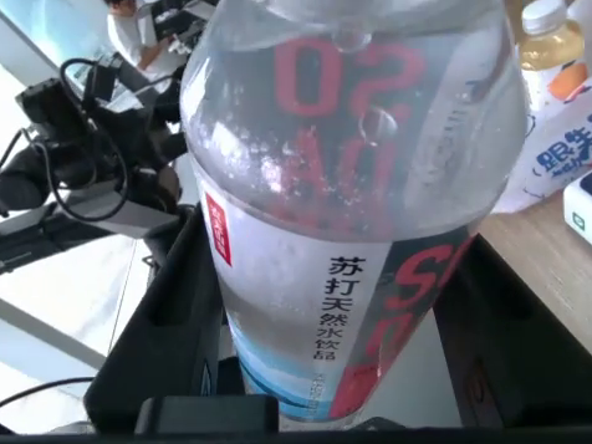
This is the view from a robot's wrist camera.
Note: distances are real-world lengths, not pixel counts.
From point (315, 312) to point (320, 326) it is 6 millimeters.
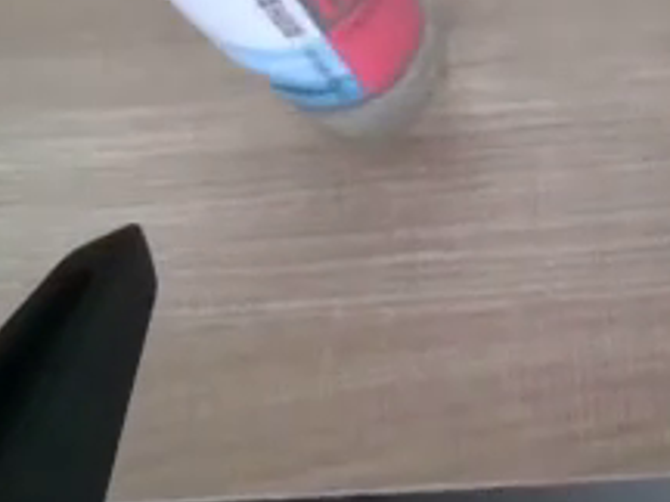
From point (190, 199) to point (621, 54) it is 159 millimeters.
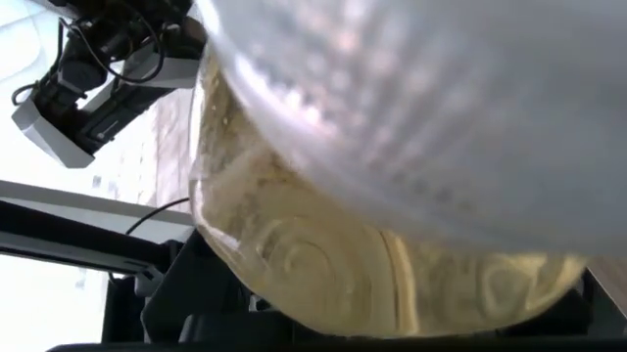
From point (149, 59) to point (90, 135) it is 210 millimeters.
